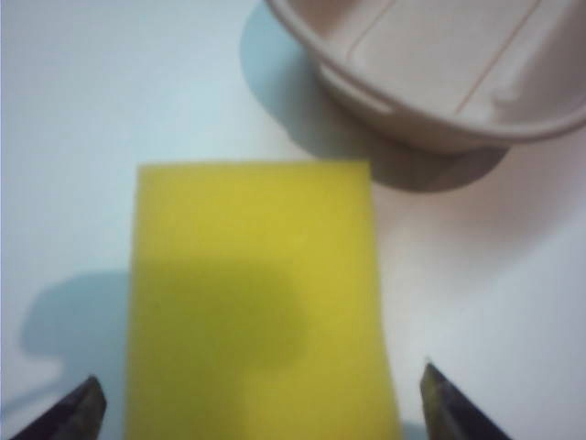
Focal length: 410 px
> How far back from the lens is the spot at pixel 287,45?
17.2 cm
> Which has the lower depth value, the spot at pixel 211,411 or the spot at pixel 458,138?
the spot at pixel 211,411
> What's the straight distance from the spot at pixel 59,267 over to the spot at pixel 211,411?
8.0 cm
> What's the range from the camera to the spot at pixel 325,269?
11.5 cm
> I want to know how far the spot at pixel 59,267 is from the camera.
14.5 cm
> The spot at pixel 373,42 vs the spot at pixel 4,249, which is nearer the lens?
the spot at pixel 4,249
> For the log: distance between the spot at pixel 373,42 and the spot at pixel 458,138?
6.3 cm
